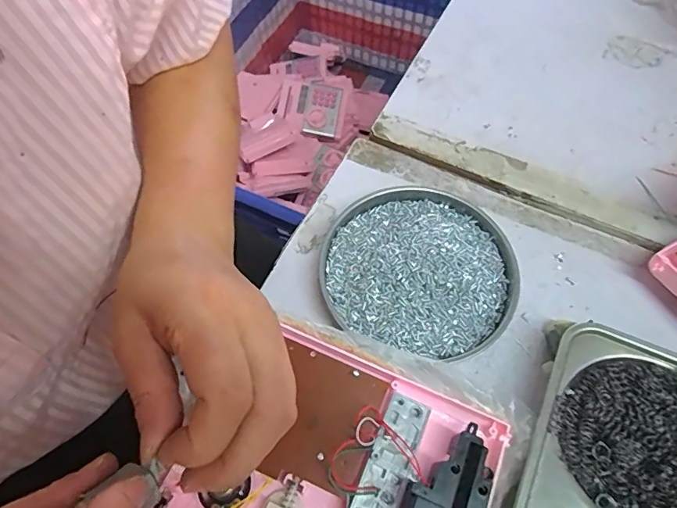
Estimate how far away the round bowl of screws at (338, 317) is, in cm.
33.5
